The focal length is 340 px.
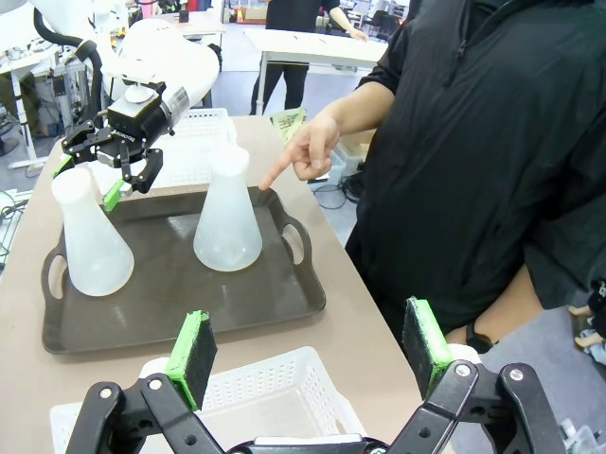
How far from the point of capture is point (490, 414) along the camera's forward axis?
8.2 cm

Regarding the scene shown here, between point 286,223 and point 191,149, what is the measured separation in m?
0.27

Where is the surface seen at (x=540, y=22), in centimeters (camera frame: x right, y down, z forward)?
(27.0, -24.2, 26.9)

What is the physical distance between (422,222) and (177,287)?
35.1cm

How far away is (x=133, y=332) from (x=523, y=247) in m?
0.51

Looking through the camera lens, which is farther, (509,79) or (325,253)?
(325,253)

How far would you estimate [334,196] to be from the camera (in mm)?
2148

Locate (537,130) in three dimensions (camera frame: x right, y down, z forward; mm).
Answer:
(250, -112, 298)

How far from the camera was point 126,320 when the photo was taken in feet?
1.34

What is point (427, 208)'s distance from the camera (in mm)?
432

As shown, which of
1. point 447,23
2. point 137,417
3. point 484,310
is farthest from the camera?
point 484,310

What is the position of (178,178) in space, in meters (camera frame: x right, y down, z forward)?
(-0.238, -0.106, 0.617)

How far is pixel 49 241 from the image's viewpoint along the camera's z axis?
1.582ft

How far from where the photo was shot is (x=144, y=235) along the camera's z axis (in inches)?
20.64

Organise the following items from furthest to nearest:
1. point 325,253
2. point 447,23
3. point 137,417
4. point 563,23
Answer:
1. point 325,253
2. point 447,23
3. point 563,23
4. point 137,417

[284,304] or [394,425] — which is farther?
[284,304]

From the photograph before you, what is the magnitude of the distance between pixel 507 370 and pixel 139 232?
1.835 feet

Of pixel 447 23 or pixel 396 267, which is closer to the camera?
pixel 447 23

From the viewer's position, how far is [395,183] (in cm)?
47.3

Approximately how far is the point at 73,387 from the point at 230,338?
0.720 ft

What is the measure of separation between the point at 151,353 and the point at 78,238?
172 mm

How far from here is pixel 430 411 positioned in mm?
73

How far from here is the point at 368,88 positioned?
55.2cm
